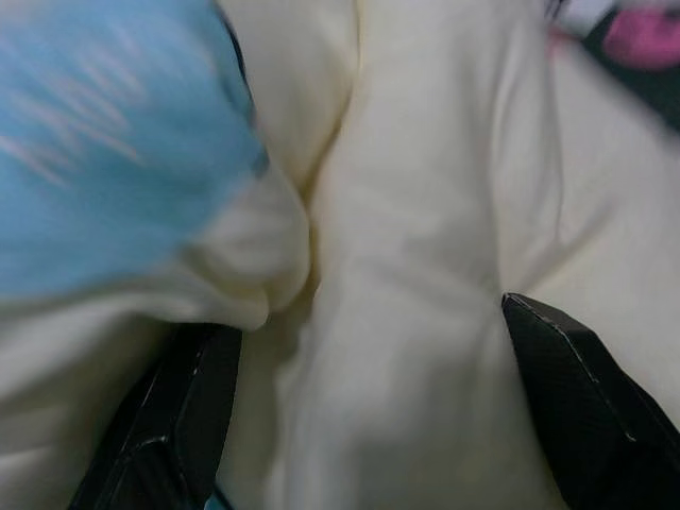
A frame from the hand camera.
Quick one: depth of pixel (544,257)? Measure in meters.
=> 0.116
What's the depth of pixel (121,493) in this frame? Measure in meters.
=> 0.061
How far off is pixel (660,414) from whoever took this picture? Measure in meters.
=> 0.069
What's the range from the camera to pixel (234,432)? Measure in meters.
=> 0.093
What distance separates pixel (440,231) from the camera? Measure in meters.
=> 0.099
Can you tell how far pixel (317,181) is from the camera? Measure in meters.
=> 0.111
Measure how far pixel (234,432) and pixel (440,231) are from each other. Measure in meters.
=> 0.065
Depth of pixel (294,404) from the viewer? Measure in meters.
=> 0.091
